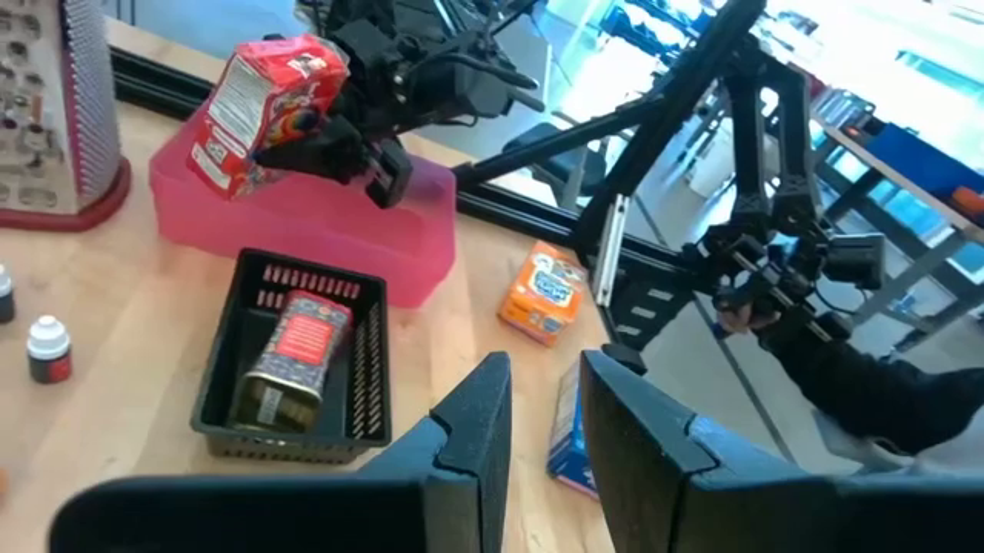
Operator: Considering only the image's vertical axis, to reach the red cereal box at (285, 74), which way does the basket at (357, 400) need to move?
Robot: Up.
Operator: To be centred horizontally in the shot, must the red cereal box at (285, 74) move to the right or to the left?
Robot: Right.
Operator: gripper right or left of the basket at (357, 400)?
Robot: Right.
